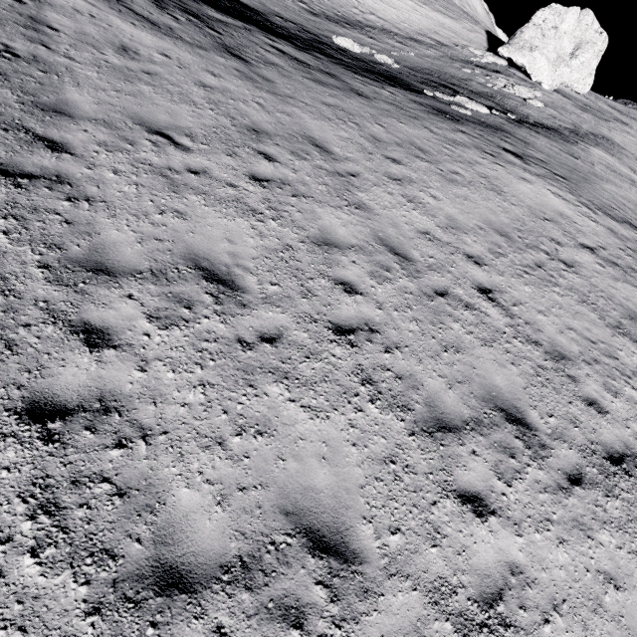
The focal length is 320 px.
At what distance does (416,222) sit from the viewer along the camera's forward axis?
8367 millimetres

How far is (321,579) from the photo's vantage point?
3.62 meters

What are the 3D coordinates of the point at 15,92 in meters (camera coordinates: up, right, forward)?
(4.37, -5.85, 6.15)

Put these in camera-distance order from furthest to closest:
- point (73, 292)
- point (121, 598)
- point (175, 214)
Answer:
point (175, 214)
point (73, 292)
point (121, 598)

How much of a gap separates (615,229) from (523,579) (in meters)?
14.0

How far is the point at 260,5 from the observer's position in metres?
20.5

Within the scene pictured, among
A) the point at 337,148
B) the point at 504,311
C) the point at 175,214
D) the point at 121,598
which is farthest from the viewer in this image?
the point at 337,148

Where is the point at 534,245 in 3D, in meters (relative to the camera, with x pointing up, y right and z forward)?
(2.22, 6.58, 9.68)

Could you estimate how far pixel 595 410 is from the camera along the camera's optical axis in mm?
6684

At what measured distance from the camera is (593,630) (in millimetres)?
4355

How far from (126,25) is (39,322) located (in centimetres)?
1056

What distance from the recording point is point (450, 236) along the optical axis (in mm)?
8500

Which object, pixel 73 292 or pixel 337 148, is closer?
pixel 73 292

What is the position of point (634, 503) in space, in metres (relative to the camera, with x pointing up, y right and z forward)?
(-3.33, 5.71, 5.75)

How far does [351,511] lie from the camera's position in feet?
13.5

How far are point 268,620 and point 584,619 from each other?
4453 millimetres

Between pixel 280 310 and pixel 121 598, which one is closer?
pixel 121 598

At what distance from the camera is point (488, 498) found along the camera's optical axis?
4.86 metres

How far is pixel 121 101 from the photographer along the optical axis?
7.18 m

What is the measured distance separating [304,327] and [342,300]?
108cm

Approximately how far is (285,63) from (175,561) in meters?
15.4

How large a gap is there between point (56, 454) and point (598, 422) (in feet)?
29.9
